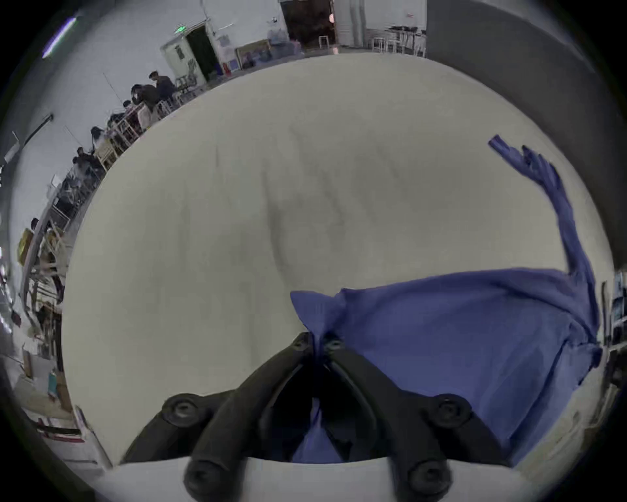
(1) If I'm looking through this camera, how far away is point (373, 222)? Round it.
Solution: 6 in.
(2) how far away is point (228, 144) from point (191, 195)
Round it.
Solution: 4 in.
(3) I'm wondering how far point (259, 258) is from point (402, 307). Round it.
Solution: 6 in.
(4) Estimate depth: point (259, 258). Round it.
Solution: 7 in.
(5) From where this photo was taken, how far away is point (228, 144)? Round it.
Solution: 10 in.
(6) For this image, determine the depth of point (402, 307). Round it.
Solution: 6 in.
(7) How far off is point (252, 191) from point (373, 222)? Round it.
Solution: 5 in.
